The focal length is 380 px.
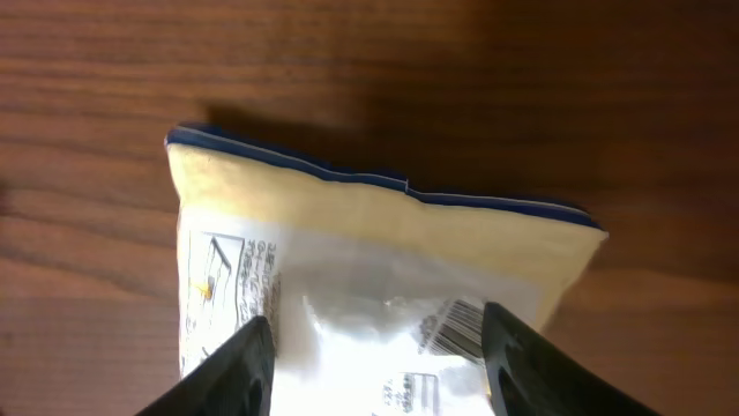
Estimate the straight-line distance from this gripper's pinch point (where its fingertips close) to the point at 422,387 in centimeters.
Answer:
3.1

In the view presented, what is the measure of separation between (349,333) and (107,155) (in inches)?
4.48

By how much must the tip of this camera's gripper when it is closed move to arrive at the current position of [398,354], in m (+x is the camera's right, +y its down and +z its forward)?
(0.010, 0.009, 0.016)

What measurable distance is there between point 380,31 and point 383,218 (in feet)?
0.229

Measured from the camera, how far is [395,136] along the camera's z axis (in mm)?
137

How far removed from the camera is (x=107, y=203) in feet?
0.470

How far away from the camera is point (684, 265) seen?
0.137 m

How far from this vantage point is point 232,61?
0.136 m

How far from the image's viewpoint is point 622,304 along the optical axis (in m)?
0.139

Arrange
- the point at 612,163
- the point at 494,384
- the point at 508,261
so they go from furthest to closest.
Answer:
the point at 612,163
the point at 508,261
the point at 494,384

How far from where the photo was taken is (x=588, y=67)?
0.132m

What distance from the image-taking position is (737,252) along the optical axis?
136mm

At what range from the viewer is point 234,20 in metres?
0.135

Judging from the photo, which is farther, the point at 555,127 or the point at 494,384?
the point at 555,127

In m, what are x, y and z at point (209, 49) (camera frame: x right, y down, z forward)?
(-0.057, -0.058, 0.136)

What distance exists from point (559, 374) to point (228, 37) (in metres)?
0.142

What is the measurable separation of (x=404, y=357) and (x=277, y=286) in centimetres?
4.3

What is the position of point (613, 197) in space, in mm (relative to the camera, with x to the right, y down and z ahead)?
(90, -3, 136)

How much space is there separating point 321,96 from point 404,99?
30mm

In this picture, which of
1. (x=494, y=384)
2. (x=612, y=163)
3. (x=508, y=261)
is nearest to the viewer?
(x=494, y=384)

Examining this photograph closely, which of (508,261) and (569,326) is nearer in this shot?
(508,261)

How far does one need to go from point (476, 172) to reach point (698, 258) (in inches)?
3.45

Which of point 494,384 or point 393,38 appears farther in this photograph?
point 393,38

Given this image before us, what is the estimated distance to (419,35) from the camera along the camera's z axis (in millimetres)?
133

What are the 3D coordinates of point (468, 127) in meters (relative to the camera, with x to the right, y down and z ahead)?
(0.037, -0.028, 0.135)

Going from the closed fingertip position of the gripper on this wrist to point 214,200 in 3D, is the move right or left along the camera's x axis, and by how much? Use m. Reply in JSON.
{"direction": "left", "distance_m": 0.044}

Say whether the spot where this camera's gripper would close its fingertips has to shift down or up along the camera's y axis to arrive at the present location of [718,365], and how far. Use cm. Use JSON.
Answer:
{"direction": "down", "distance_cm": 2.5}
